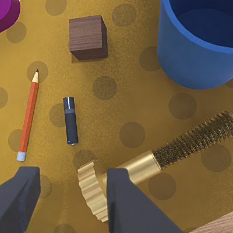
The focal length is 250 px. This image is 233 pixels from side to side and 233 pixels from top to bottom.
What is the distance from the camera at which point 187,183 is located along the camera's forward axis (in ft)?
0.723

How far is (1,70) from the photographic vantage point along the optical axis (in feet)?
0.828

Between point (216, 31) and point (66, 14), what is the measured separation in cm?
14.3

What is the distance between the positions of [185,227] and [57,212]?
0.115 metres

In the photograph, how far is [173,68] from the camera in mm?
192

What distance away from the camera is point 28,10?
252 millimetres

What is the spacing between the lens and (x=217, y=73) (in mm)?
165

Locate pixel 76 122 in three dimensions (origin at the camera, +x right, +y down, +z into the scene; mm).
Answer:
(-39, 6, 232)

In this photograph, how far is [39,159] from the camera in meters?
0.240

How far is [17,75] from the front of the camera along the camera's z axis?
249mm

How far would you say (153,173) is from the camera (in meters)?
0.195

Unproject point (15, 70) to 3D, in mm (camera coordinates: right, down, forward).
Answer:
(-106, -48, 250)

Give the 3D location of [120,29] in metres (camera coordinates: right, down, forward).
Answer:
(0.003, -0.084, 0.238)

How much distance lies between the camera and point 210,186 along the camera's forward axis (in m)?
0.218
